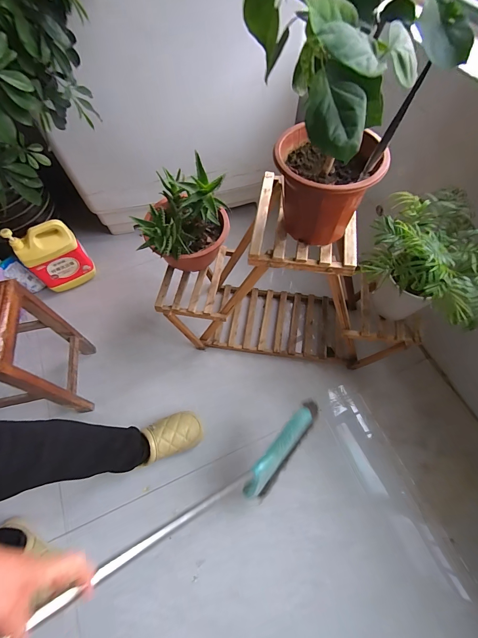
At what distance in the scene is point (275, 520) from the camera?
0.825 metres

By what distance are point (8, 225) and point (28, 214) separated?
0.230 ft

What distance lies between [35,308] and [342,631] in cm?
113.2

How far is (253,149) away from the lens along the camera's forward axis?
1.069 meters

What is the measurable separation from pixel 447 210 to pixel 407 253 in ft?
0.519

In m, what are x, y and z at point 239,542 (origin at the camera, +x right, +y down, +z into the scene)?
(0.001, 0.615, 0.811)

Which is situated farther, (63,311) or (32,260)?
(63,311)

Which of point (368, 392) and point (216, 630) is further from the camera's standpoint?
point (368, 392)

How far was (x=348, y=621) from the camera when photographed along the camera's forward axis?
2.390 ft

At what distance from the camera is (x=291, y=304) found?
3.704 feet

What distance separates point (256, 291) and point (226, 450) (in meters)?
0.572

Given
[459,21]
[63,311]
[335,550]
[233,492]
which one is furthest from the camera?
[63,311]

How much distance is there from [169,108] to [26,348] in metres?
0.938

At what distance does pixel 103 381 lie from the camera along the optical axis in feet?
3.397

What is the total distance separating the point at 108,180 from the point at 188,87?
1.341 feet

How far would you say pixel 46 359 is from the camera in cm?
105.3

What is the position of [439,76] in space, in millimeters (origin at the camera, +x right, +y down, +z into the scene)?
(517, -623, 759)

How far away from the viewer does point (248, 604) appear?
76.0 cm

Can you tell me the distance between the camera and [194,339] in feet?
3.321

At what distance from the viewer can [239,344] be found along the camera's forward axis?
3.427 ft

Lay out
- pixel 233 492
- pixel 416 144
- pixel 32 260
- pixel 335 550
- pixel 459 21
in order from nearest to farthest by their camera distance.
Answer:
pixel 459 21, pixel 233 492, pixel 335 550, pixel 416 144, pixel 32 260

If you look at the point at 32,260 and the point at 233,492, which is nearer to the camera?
the point at 233,492

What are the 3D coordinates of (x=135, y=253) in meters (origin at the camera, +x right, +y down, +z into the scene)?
(-0.436, -0.277, 1.246)
